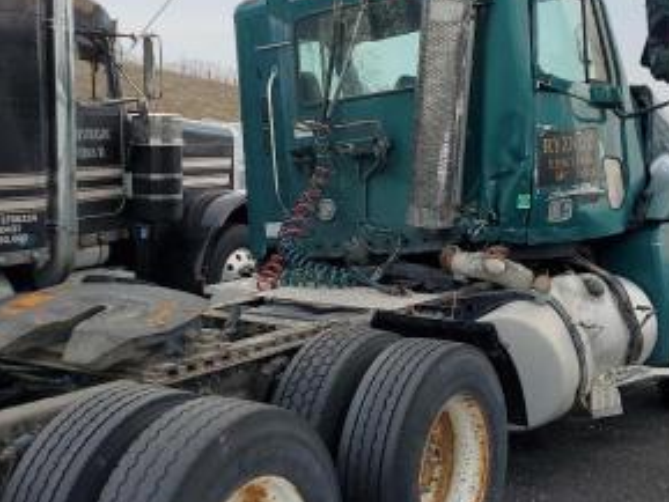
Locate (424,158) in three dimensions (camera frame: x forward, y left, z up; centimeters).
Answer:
(557, -45, 46)

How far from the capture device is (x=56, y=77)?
21.8 ft

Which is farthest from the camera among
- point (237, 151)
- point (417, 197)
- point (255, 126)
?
point (237, 151)

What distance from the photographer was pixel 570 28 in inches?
240

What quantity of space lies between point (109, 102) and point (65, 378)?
12.7ft

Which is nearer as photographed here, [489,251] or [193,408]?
[193,408]

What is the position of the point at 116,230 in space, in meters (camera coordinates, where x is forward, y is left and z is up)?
(7.83, 1.55, 0.15)

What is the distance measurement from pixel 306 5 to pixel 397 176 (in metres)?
1.15

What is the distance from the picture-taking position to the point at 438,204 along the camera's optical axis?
5.56 metres

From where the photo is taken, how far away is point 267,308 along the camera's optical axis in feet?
17.2

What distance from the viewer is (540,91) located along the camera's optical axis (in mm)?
5825

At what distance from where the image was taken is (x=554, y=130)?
5919 mm

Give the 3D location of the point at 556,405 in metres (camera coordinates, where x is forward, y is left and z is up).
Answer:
(5.38, -1.06, -0.74)

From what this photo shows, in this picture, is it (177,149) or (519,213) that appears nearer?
(519,213)

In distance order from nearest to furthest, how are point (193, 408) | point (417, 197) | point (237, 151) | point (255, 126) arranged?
point (193, 408) < point (417, 197) < point (255, 126) < point (237, 151)

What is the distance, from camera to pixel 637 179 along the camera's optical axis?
22.1 ft

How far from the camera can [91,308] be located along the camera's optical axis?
4.16 m

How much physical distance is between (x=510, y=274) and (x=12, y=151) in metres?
2.99

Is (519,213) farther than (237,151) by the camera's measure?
No

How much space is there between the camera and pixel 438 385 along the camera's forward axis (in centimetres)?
414

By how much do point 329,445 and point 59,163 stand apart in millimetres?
3443

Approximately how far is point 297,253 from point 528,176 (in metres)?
1.40

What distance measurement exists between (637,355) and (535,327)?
4.71 feet
